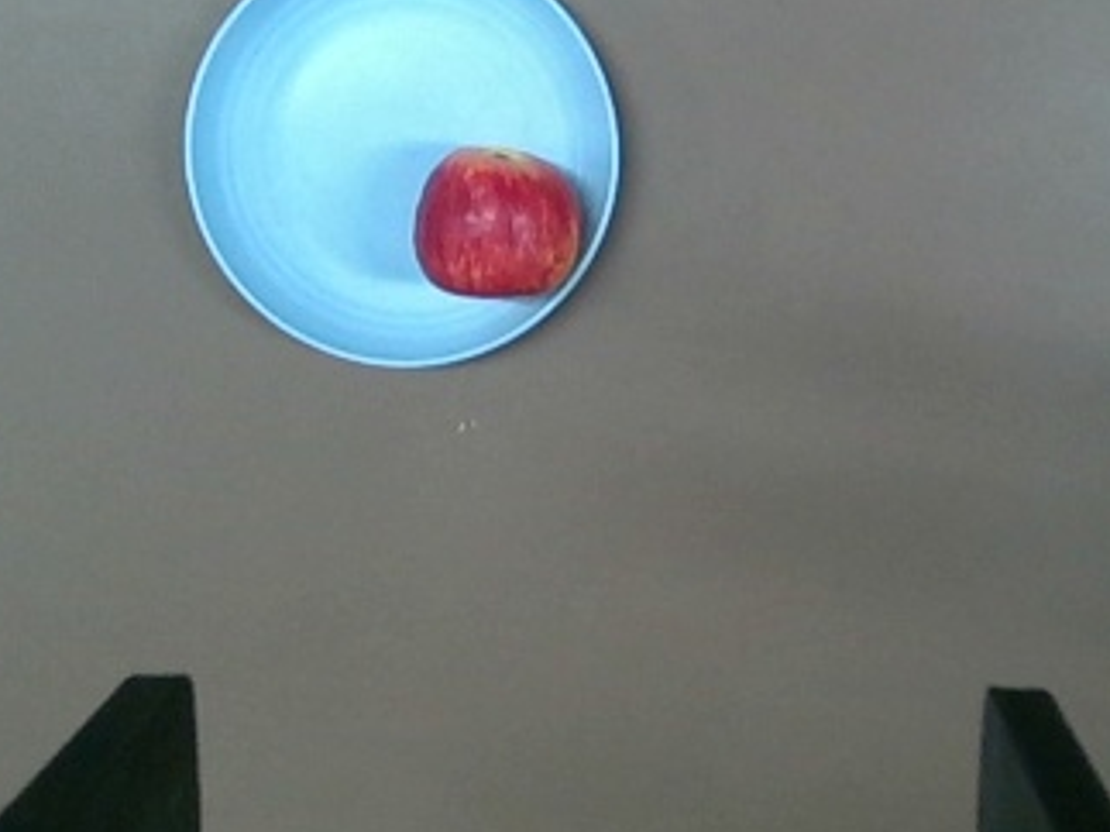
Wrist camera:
<question>If the arm's fingers were set just wide enough for the light blue plate located at x=393, y=49, would they be too narrow for the red apple?</question>
<answer>No.</answer>
<question>If you need the shorter item, which of the red apple or the light blue plate located at x=393, y=49 should you not choose?</question>
<answer>The light blue plate.</answer>
